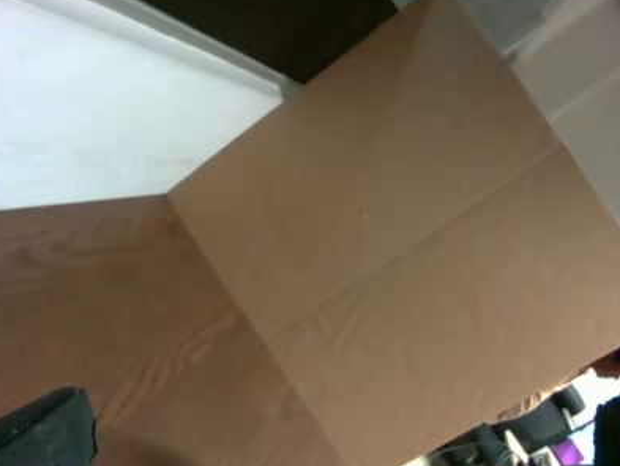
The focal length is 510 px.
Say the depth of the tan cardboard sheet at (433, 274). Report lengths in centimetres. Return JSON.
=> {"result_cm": 109.6}
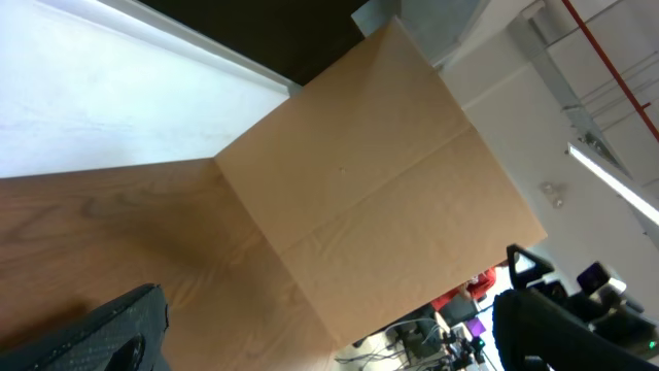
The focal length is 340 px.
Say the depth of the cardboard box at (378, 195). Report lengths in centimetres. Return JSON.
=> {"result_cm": 109.5}
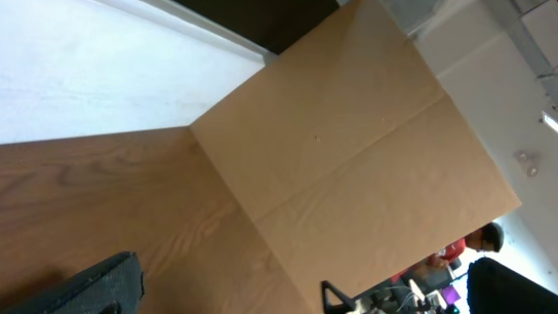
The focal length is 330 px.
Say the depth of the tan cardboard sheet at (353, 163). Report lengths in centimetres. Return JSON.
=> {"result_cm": 109.5}
